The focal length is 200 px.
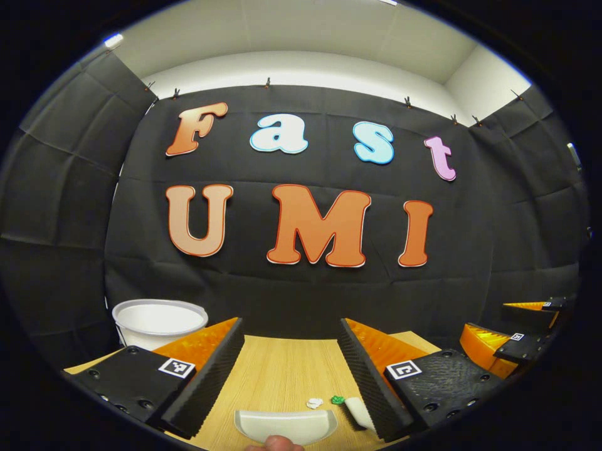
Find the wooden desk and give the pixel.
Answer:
(278, 369)

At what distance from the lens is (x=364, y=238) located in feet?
2.265

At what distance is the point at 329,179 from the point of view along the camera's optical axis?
68.4cm

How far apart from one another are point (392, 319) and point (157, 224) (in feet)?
3.482

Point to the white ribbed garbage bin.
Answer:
[159,322]

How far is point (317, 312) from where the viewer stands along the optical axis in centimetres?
69.0

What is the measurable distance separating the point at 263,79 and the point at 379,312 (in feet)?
4.317

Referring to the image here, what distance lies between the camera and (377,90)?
0.743 metres

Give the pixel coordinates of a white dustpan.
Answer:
[285,426]

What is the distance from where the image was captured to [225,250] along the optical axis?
25.68 inches

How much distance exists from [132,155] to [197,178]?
0.439 metres

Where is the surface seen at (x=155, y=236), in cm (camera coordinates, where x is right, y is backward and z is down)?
(-56.3, -62.7, 4.5)

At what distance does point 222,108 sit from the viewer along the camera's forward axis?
0.667 metres

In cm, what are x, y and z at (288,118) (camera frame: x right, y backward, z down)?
(-4.1, -67.4, -47.3)

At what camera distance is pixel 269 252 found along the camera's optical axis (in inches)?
26.08

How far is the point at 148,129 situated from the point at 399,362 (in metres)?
1.131

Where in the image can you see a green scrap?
(337, 399)

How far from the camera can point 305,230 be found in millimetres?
668
